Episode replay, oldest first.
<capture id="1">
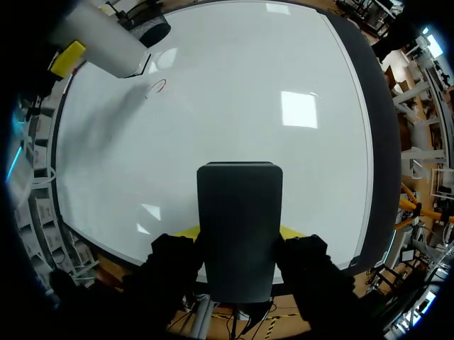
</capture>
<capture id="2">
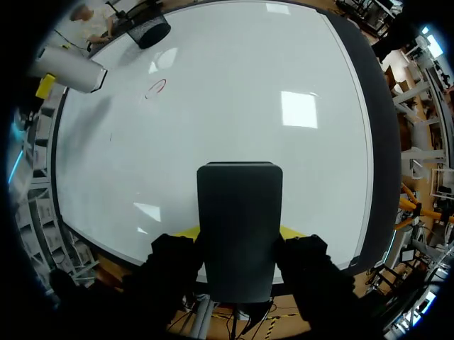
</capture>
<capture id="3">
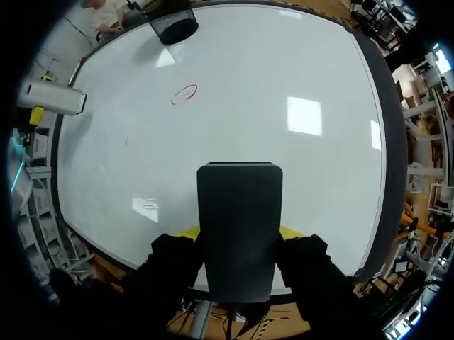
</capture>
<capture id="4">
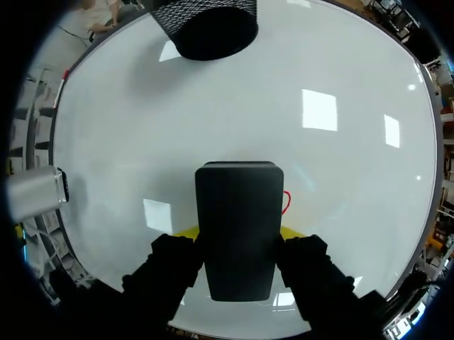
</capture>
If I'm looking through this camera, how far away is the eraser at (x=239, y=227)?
8.2 centimetres.

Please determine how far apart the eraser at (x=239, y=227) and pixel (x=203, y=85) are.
10.8 centimetres.

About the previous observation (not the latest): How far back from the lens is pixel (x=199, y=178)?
8.1 centimetres.

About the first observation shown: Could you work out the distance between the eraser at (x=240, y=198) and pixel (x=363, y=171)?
21.5 centimetres.

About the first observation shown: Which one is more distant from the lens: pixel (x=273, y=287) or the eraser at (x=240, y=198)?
Pixel (x=273, y=287).

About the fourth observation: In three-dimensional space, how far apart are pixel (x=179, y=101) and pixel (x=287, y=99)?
8.6 centimetres.

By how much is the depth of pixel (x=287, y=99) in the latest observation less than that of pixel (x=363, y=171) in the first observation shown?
7.1 centimetres.

